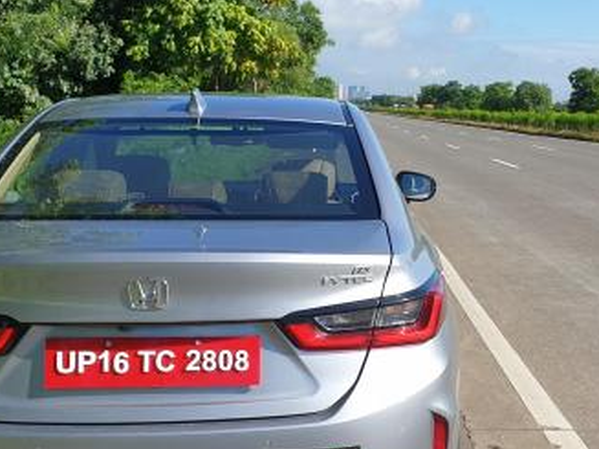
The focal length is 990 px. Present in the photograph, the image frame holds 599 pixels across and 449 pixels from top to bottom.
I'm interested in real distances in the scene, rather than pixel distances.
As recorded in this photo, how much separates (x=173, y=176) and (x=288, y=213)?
0.57 metres

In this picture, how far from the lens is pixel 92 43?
2093 centimetres

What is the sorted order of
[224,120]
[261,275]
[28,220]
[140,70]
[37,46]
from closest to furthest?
[261,275]
[28,220]
[224,120]
[37,46]
[140,70]

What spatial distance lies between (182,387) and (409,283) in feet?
2.22

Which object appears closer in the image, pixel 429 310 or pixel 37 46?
pixel 429 310

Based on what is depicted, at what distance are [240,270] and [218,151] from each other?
117cm

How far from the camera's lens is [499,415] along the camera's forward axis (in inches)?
183

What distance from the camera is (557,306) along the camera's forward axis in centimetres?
715

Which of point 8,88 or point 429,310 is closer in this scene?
point 429,310

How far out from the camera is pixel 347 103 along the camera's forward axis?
4.37 meters

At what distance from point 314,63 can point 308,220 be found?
55629mm

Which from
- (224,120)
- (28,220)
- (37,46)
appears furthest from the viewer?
(37,46)

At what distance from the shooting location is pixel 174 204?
10.7 feet

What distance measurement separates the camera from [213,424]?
254cm

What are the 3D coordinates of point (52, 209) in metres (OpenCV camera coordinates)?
(-0.77, -0.04, 3.21)

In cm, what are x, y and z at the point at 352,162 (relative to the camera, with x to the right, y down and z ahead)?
(19, -22, 353)

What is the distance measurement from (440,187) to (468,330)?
11029 mm

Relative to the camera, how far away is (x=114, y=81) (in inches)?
884

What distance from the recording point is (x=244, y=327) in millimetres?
2593

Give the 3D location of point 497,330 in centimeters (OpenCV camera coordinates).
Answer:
(130, 70, 639)

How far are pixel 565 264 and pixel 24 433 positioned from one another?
23.7ft

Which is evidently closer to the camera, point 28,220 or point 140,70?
point 28,220

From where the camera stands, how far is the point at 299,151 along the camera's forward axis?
12.0 ft
